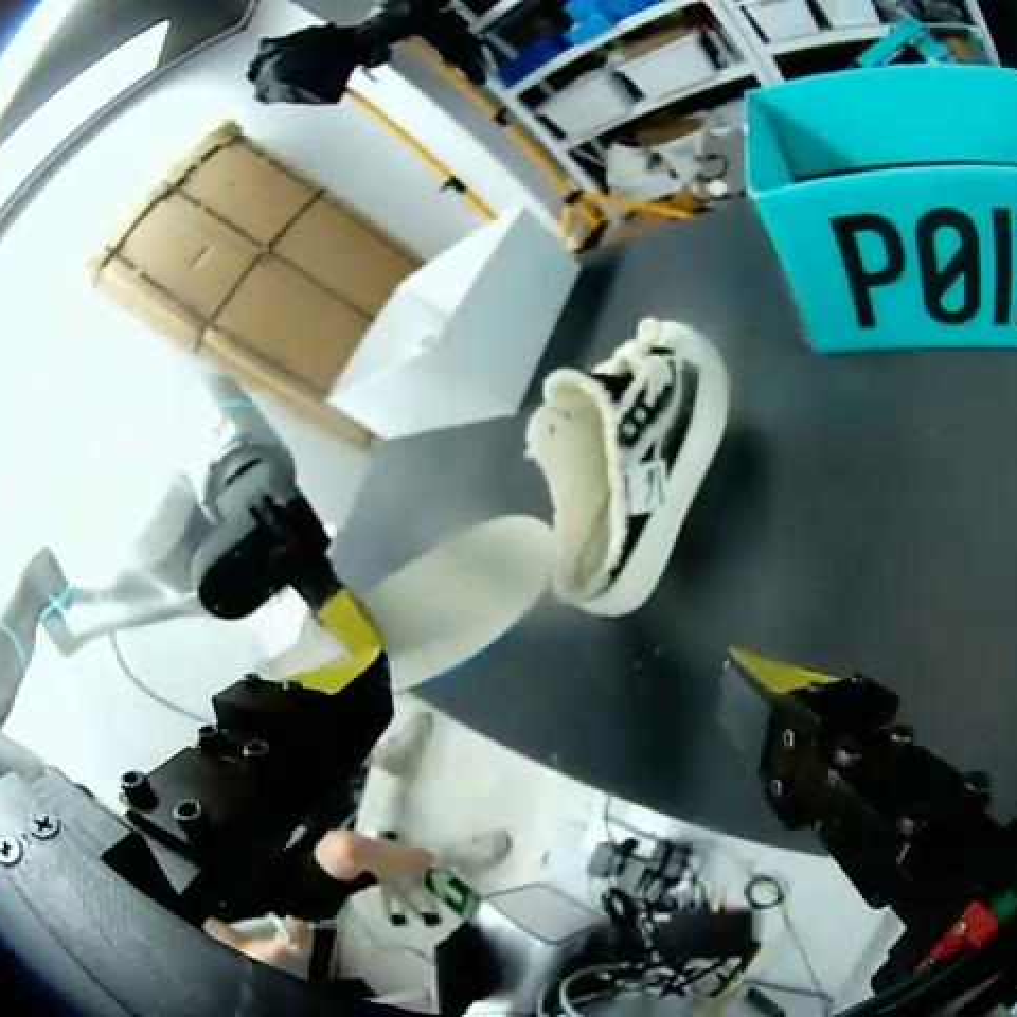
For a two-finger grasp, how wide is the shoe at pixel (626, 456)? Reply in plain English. Roughly 14.2 cm.
